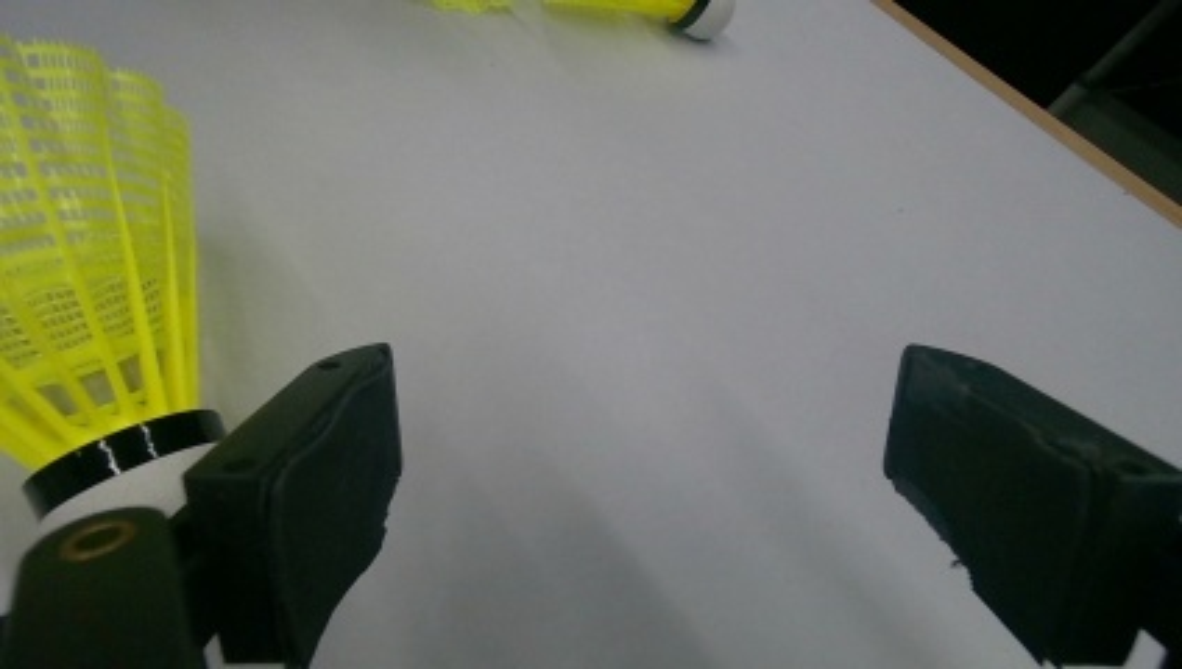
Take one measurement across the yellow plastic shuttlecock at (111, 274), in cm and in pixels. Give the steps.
Actual span ≈ 6.6 cm
Edge pixels: (111, 71), (111, 478)
Apparent span = 478 - 71 = 407 px
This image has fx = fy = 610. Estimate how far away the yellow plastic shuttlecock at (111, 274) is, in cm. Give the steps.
Depth = focal length * actual span / apparent span = 610 * 6.6 / 407 = 9.9 cm
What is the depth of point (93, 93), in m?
0.095
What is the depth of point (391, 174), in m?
0.174
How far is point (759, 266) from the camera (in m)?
0.197
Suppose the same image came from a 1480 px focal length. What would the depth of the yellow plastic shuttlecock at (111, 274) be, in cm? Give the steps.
Depth = focal length * actual span / apparent span = 1480 * 6.6 / 407 = 24.0 cm
